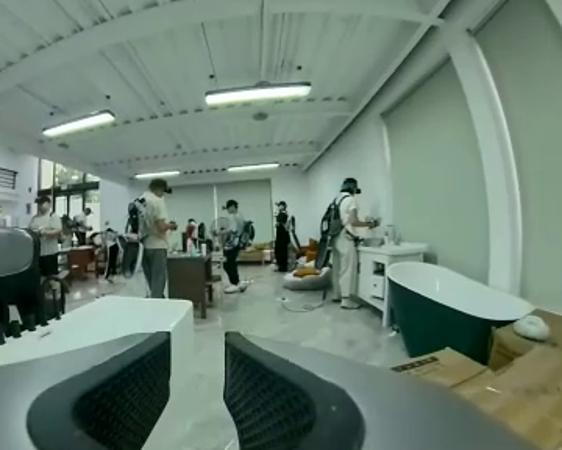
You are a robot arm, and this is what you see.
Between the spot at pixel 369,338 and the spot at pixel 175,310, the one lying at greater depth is the spot at pixel 369,338.
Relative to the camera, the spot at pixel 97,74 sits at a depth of 1.80 meters.
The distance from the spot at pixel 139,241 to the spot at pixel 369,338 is 2.52 meters.
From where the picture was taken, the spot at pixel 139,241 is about 2.19 meters away.
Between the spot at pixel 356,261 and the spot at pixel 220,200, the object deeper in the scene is the spot at pixel 220,200.
